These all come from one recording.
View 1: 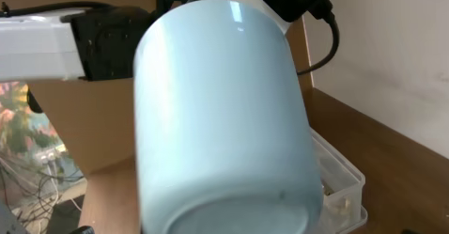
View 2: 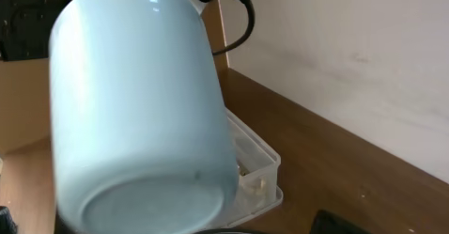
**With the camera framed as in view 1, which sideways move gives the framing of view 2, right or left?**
Right.

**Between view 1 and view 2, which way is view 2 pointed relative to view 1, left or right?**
Right.

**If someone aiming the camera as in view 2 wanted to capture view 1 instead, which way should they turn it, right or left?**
Left.

